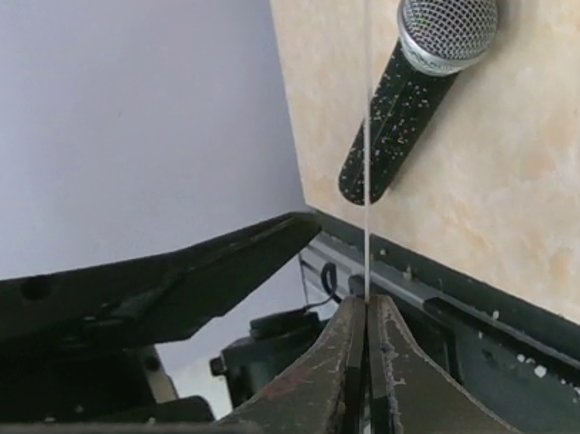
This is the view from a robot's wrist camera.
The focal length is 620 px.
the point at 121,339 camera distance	201 millimetres
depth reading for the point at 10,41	701 millimetres
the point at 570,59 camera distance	260 millimetres
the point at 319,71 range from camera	590 millimetres
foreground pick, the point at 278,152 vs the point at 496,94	the point at 496,94
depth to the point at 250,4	758 millimetres
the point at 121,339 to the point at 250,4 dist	630 millimetres
